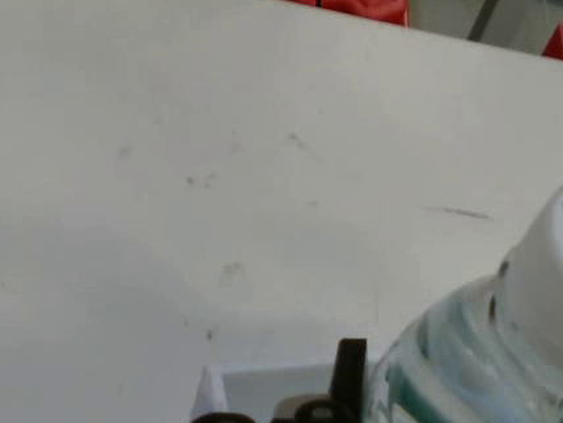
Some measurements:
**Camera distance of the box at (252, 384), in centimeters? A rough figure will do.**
26 centimeters

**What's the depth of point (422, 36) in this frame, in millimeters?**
536 millimeters

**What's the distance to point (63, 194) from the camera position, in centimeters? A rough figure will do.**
39 centimeters

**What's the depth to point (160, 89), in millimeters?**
449 millimeters

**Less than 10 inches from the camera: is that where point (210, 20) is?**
no

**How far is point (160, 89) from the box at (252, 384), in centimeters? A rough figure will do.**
24 centimeters

